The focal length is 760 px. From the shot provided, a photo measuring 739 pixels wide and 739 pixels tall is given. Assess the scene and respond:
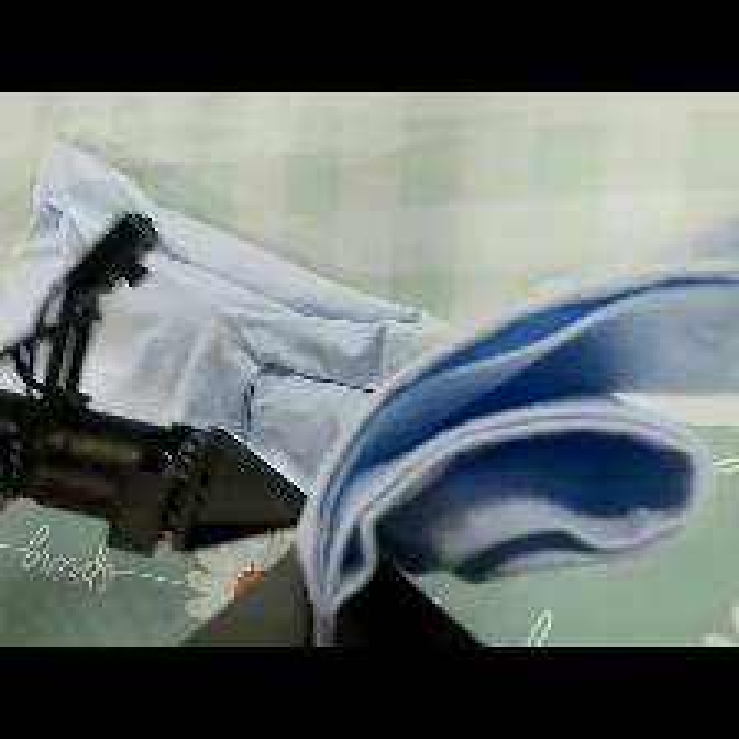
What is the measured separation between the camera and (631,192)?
15.43 inches

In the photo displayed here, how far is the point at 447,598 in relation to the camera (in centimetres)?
43.5

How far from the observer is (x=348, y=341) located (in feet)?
1.516

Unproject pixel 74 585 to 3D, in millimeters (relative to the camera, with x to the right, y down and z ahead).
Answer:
(-185, 131, 568)

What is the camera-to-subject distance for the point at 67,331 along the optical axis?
38.6cm

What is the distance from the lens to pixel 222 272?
50.7 cm

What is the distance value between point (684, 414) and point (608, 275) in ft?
0.265

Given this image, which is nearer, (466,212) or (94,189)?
(466,212)

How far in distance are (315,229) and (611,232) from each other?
0.178 metres

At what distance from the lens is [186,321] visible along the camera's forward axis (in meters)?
0.518

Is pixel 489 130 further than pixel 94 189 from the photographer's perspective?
No

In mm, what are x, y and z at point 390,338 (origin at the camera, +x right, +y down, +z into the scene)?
(42, -44, 451)

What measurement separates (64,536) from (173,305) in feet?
0.649

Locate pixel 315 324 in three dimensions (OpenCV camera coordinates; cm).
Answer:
(-0.4, -5.4, 47.4)

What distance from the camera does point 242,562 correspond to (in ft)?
1.640

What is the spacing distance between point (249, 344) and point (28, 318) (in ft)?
0.680

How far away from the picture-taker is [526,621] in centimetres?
41.4

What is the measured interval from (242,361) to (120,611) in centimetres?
20.7

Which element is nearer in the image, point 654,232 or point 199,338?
point 654,232

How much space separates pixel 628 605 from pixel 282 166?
13.11 inches

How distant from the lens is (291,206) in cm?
48.7
